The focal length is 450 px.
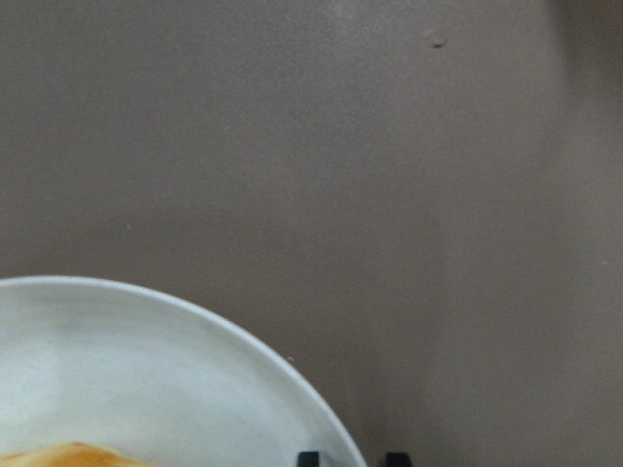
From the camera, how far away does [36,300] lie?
0.431 feet

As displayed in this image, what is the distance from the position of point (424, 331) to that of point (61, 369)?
0.117 m

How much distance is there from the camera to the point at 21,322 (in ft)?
0.438

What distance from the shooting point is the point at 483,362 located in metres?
0.152

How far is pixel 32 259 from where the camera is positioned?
149mm

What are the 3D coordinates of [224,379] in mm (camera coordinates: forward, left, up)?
(138, 27, -46)

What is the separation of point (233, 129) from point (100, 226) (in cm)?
5.4

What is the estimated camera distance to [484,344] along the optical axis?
0.152 metres

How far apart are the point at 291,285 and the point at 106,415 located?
0.232ft

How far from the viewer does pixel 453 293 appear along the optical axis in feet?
0.496

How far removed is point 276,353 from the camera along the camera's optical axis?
5.92 inches

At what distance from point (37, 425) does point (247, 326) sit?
0.235ft

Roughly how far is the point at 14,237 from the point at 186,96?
0.074m

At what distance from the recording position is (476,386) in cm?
15.2

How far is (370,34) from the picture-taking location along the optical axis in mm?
148

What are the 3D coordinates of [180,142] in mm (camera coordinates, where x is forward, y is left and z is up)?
(148, 43, 29)

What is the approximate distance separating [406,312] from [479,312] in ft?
0.081

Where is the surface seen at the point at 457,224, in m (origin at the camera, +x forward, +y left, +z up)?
(0.151, -0.048, 0.003)
